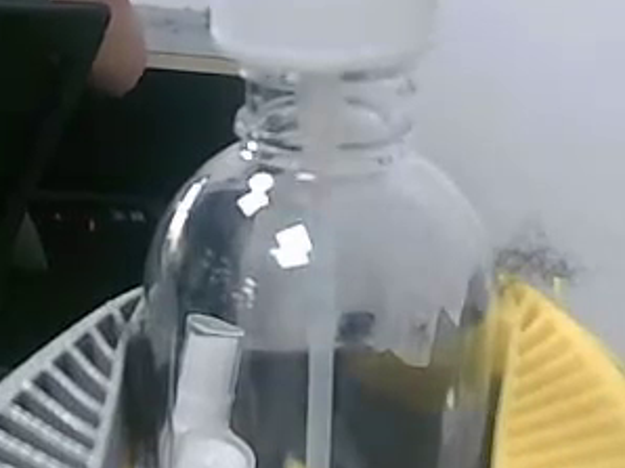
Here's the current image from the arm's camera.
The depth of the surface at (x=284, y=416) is 11 cm.
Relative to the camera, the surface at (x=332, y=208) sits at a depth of 10 cm.
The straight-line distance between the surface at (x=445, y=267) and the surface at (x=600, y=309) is 112 cm.
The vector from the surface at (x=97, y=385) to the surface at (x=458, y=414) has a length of 4 cm.
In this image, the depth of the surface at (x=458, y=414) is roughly 11 cm.
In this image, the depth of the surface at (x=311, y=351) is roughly 10 cm.
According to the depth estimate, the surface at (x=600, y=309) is 117 cm from the camera.
